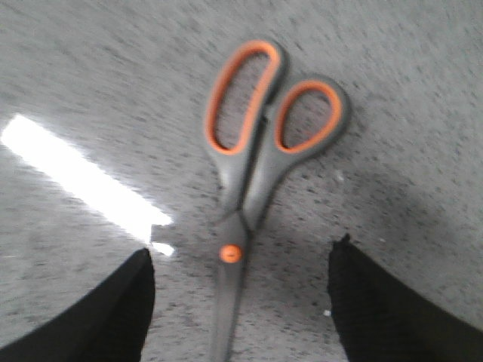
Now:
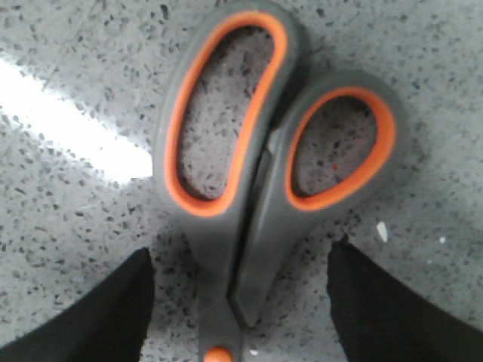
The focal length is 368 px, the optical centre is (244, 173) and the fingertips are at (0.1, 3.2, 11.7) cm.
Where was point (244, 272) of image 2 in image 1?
[249, 192]
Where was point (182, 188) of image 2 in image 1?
[214, 140]
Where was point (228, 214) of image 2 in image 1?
[240, 153]
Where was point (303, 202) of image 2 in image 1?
[286, 148]
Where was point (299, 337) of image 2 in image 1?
[285, 246]
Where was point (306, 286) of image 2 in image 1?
[290, 210]
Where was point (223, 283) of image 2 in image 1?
[236, 199]
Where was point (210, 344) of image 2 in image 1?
[226, 243]
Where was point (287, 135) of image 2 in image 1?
[277, 108]
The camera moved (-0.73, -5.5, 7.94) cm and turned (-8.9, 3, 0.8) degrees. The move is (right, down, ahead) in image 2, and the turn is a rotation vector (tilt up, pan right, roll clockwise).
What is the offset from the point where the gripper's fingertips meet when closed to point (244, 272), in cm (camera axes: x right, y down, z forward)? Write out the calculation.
Match in image 1: (249, 192)
Lens distortion: small
With the camera's turn undone = (249, 192) rotated by (8.9, -3, -0.8) degrees = (230, 135)
Disparity in y = 135 − 272 = -137 px
Pixels from centre = 135 − 173 = -38 px
Depth = (focal length × move down − pixels from centre × move ahead) ÷ disparity = (368 × (-5.5) − (-38) × 7.94) ÷ (-137) = (-2024 − (-301.72)) ÷ (-137) = -1722.28 ÷ (-137) = 12.6 cm
Right of the camera = (x − centre x) × depth ÷ focal length = (244 − 244) × 12.6 ÷ 368 = 0.0 cm
Down from the camera = (y − centre y) × depth ÷ focal length = (272 − 173) × 12.6 ÷ 368 = 3.4 cm
Offset = (right, down, depth) − fingertips = (0.0, 3.4, 12.6) − (0.1, 3.2, 11.7) = (-0.1, 0.2, 0.9) cm
Would closing now pinch that exact spot? maybe
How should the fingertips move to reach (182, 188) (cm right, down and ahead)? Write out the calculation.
Match in image 1: (214, 140)
Lens distortion: small
With the camera's turn undone = (214, 140) rotated by (8.9, -3, -0.8) degrees = (193, 81)
Disparity in y = 81 − 188 = -107 px
Pixels from centre = 81 − 173 = -92 px
Depth = (focal length × move down − pixels from centre × move ahead) ÷ disparity = (368 × (-5.5) − (-92) × 7.94) ÷ (-107) = (-2024 − (-730.48)) ÷ (-107) = -1293.52 ÷ (-107) = 12.1 cm
Right of the camera = (x − centre x) × depth ÷ focal length = (182 − 244) × 12.1 ÷ 368 = -2.0 cm
Down from the camera = (y − centre y) × depth ÷ focal length = (188 − 173) × 12.1 ÷ 368 = 0.5 cm
Offset = (right, down, depth) − fingertips = (-2.0, 0.5, 12.1) − (0.1, 3.2, 11.7) = (-2.1, -2.7, 0.4) cm
Would closing now pinch that exact spot? no
